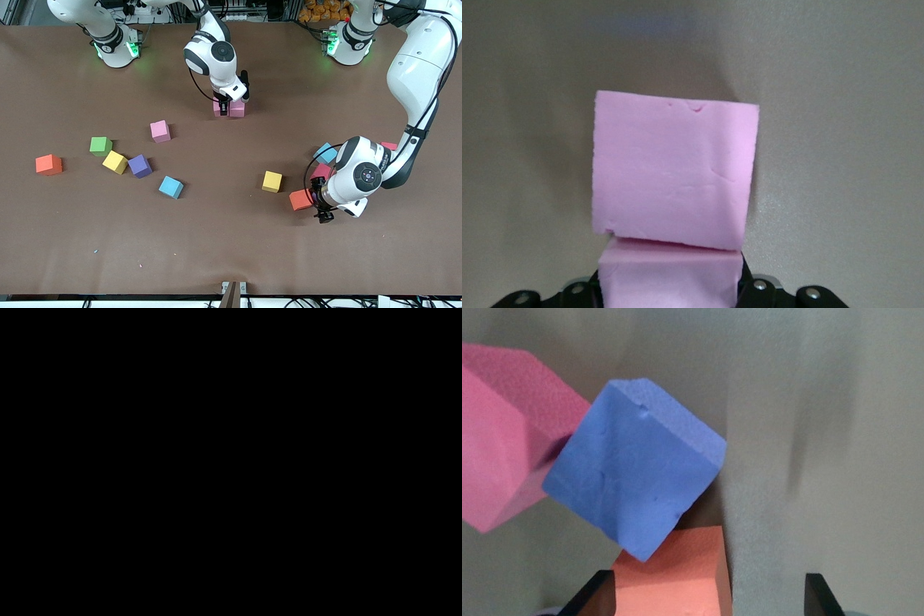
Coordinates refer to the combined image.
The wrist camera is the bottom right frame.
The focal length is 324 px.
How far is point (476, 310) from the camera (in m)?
0.177
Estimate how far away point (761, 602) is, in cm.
22.3
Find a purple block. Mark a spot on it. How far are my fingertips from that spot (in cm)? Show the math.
Where the fingertips would meet: at (710, 590), depth ≈ 16.4 cm
Purple block: at (633, 469), depth ≈ 13.9 cm
Forward = object depth − fingertip depth = 13.9 − 16.4 = -2.5 cm
Right of the fingertips ≈ -3.2 cm
Down from the fingertips ≈ -6.2 cm
Distance = √(forward² + right² + down²) = √((-2.5)² + (-3.2)² + (-6.2)²) = 7.4 cm
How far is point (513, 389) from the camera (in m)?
0.140
